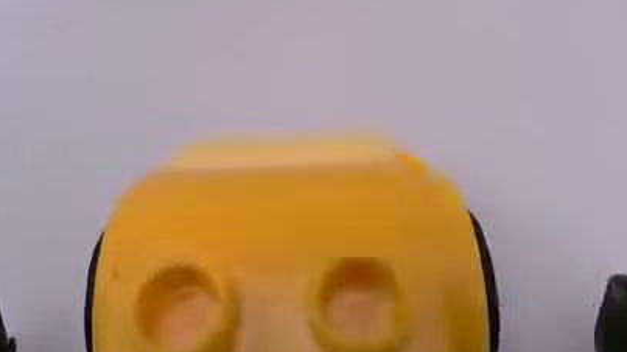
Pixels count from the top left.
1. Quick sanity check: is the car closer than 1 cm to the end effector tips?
No.
